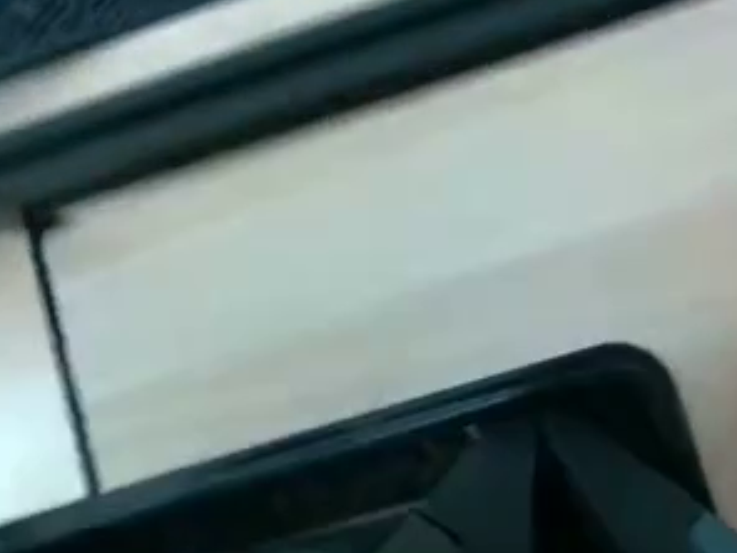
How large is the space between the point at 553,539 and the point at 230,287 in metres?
0.157

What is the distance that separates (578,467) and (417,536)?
23mm

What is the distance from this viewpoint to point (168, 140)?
8.99 inches

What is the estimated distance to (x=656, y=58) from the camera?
19.8 cm

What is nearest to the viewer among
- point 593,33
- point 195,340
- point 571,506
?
point 571,506

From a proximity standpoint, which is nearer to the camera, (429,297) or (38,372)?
(429,297)

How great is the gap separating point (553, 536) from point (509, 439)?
0.013 m

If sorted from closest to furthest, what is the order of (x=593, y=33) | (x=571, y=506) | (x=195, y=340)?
(x=571, y=506) < (x=593, y=33) < (x=195, y=340)

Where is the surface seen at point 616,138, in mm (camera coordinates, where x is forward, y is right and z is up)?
(199, 63, 35)

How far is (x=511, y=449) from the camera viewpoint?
90mm

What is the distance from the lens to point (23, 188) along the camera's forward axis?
246 millimetres

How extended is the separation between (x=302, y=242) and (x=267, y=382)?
39 mm

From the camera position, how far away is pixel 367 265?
8.56 inches

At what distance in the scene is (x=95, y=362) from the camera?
237 mm

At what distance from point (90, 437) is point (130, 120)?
0.089m

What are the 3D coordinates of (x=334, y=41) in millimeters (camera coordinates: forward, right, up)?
(216, -8, 61)

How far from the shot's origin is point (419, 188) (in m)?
0.213

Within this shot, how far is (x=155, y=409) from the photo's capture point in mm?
231

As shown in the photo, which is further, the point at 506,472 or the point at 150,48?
the point at 150,48

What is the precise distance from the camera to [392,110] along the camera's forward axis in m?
0.218

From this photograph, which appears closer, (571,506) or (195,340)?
(571,506)

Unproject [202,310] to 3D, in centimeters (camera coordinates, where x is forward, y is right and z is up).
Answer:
(23.1, -4.5, -1.0)

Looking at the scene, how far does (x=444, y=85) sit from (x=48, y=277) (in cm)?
13.2
